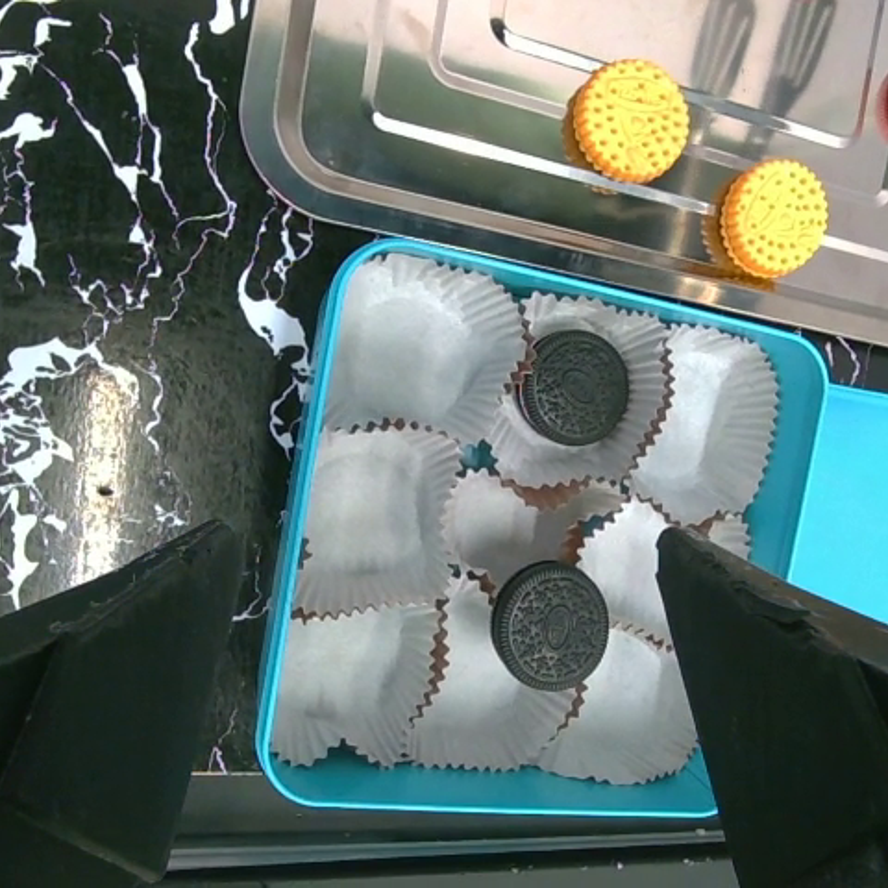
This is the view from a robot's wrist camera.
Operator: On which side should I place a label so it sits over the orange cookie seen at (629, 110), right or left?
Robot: right
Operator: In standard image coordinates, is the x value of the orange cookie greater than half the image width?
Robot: yes
